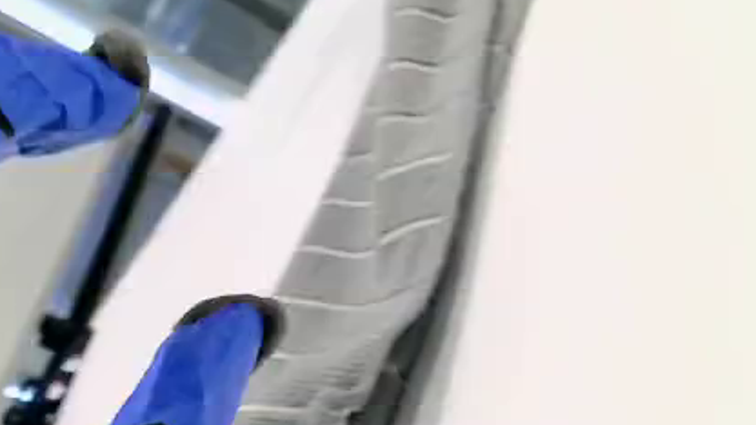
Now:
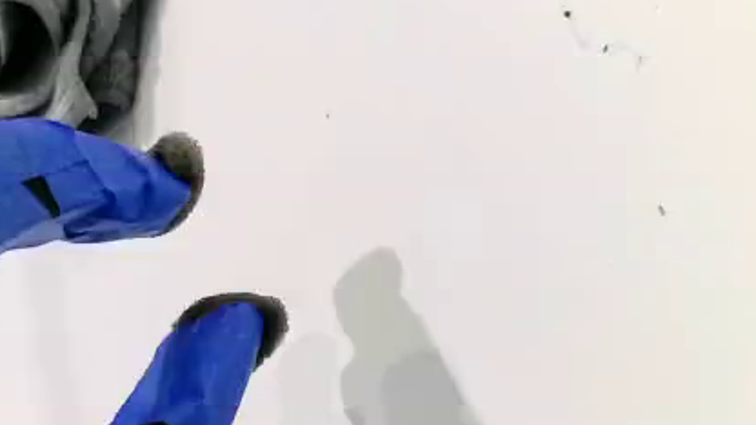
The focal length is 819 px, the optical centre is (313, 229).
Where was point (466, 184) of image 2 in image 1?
out of view
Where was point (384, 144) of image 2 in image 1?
out of view
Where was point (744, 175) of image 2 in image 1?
out of view
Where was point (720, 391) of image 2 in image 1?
out of view
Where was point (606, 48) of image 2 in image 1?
out of view
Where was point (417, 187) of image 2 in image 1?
out of view
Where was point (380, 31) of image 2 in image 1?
out of view
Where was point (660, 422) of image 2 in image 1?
out of view
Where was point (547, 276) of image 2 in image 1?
out of view
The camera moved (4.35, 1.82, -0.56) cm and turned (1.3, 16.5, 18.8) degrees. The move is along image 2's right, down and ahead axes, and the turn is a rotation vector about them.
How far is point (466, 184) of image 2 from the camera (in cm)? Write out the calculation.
Match in image 1: out of view, so can't triangulate
Estimated depth ≈ 14.3 cm
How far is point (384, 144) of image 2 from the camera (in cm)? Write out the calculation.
Match in image 1: out of view, so can't triangulate
Estimated depth ≈ 16.3 cm
